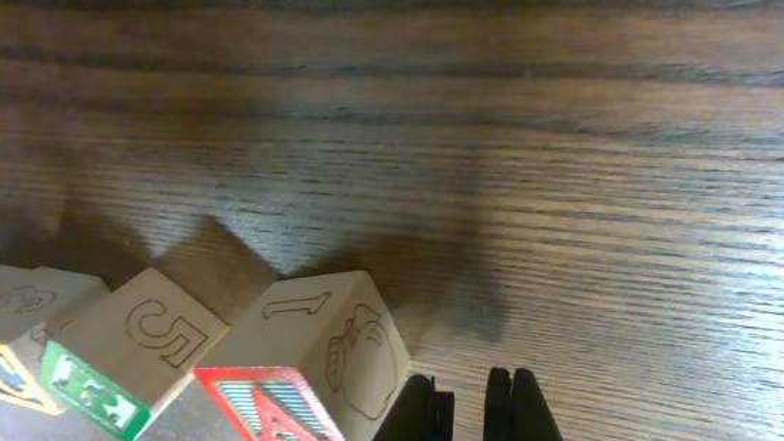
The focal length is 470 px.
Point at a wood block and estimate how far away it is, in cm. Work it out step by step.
Position in the image: (37, 298)
Edges: (24, 405), (49, 267)
Span in the image = √((49 - 24)² + (405 - 267)²) = 140 px
Physical span ≈ 4.2 cm
Distance from the camera = focal length × physical span / span in the image = 470 × 4.2 / 140 = 14.1 cm
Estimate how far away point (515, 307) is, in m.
0.101
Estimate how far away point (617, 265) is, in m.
0.088
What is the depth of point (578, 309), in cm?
9.6
